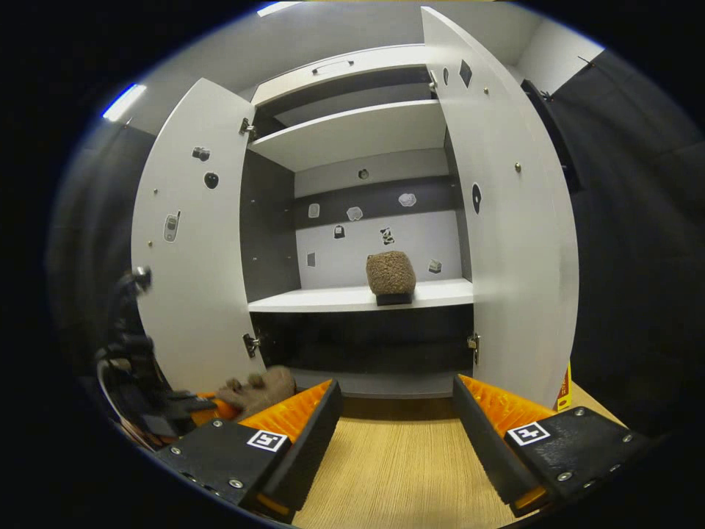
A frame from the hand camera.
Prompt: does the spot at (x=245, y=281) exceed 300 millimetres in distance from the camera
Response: yes

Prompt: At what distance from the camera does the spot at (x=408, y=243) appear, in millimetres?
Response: 641 millimetres

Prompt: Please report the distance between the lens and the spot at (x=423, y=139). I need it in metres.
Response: 0.535 metres

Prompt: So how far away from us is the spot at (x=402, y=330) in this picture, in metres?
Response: 0.625 metres

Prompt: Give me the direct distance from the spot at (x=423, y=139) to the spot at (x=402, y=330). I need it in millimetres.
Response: 613 millimetres

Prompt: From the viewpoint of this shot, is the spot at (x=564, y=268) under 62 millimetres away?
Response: no

